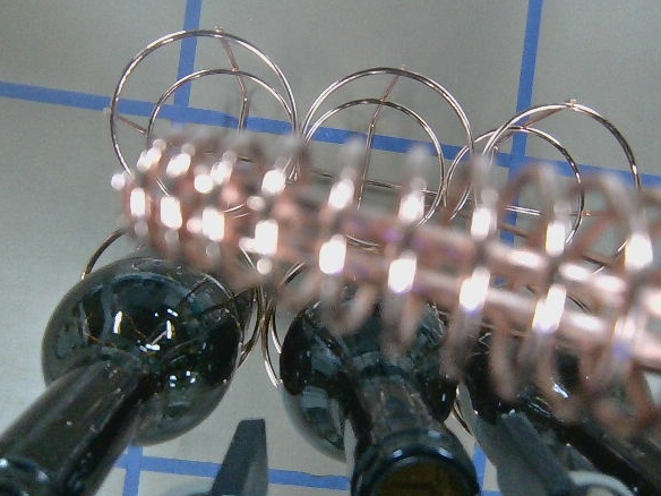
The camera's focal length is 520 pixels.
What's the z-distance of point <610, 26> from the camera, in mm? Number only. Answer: 363
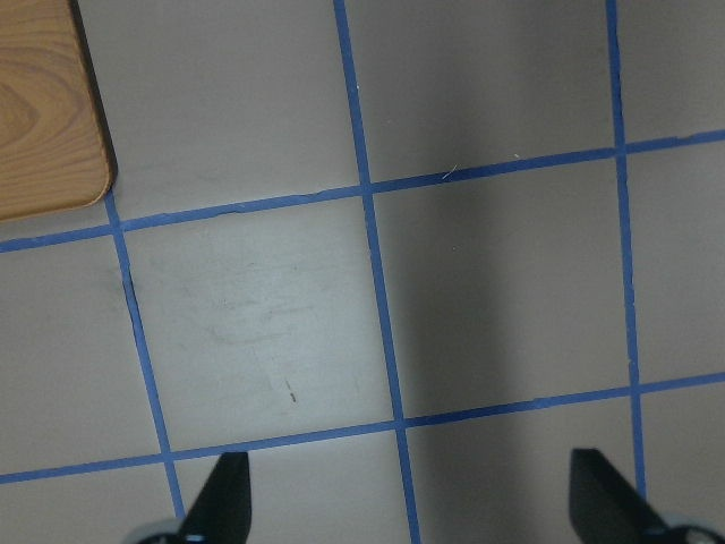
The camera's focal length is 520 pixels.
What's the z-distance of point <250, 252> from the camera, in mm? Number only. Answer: 502
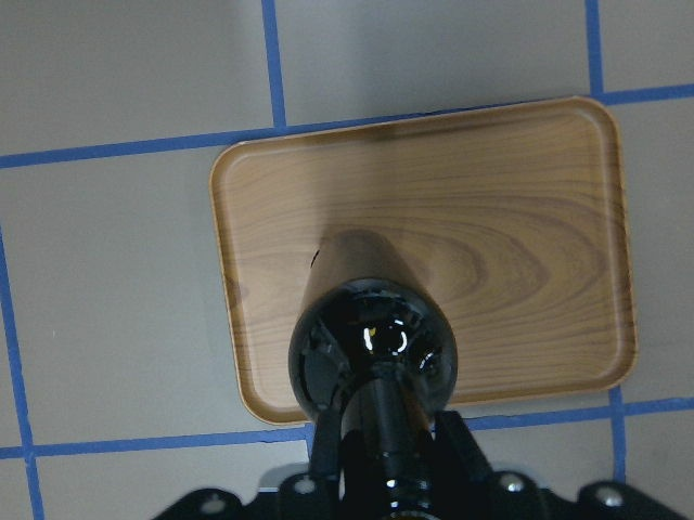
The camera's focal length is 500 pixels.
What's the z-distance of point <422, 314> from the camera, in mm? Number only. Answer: 196
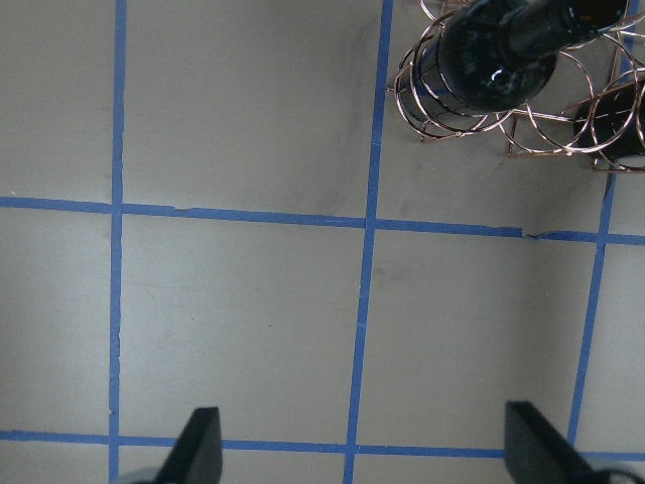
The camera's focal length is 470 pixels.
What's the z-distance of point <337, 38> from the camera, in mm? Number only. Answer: 432
